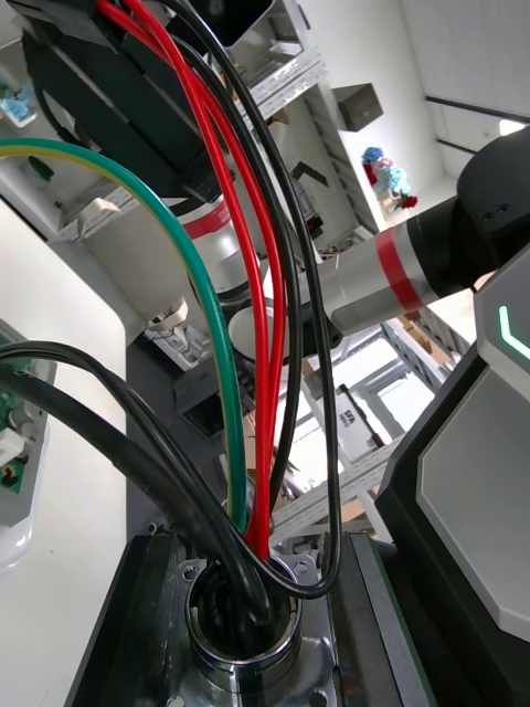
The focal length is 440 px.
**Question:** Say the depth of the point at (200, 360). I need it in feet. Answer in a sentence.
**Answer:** From where the picture was taken, the point at (200, 360) is about 10.5 ft away.

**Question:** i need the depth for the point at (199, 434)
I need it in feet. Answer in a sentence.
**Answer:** The camera is separated from the point at (199, 434) by 9.5 ft.

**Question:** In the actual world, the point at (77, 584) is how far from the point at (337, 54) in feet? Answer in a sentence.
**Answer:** distance from the point at (77, 584) to the point at (337, 54) is roughly 14.1 ft

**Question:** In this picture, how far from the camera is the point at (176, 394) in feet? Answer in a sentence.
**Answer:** The distance from the camera to the point at (176, 394) is 9.7 ft.

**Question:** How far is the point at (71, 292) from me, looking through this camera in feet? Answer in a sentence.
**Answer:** The camera is separated from the point at (71, 292) by 2.7 ft.

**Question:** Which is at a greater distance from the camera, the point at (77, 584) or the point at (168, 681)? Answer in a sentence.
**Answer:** Of the pair the point at (77, 584) and the point at (168, 681), the one farther out is the point at (77, 584).

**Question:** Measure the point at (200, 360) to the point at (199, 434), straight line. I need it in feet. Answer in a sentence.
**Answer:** Measured in 3D, the distance from the point at (200, 360) to the point at (199, 434) is 1.9 ft.

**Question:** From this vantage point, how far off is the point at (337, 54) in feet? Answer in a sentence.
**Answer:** From the lens, the point at (337, 54) is about 11.9 ft away.

